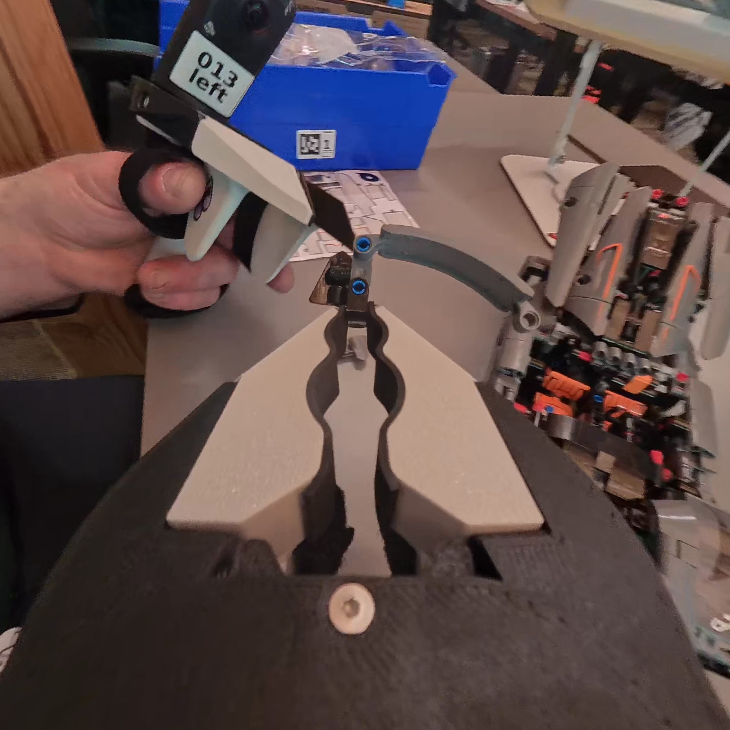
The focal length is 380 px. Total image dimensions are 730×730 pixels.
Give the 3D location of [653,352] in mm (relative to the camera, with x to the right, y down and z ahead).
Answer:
(168, -8, 227)

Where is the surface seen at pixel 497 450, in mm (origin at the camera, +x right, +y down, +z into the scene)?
(27, 17, 79)

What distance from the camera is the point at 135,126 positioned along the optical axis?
74.0 centimetres

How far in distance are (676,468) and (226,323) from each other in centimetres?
29.1

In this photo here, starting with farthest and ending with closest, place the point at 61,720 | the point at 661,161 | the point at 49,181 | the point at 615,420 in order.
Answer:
the point at 661,161, the point at 615,420, the point at 49,181, the point at 61,720

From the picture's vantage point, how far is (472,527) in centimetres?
6.5

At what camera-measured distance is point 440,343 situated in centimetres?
29.2

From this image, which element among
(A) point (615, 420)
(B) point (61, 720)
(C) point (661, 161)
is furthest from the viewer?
(C) point (661, 161)

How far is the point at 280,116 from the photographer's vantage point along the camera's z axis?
14.14 inches

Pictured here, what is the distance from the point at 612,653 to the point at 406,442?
42 mm

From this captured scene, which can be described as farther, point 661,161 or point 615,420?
point 661,161

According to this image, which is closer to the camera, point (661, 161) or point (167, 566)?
point (167, 566)

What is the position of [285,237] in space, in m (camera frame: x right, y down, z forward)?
(-0.041, -0.067, 0.193)

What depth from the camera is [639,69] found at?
190.0 cm

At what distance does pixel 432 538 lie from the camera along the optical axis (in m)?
0.072

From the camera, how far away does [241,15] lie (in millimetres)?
196

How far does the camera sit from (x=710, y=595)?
170mm

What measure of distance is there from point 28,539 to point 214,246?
258 mm

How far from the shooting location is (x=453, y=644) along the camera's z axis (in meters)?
0.049

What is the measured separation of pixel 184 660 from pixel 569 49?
1.253 meters

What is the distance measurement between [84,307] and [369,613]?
0.821 m

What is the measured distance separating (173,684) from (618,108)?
9.787 feet

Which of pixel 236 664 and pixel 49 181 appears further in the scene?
pixel 49 181
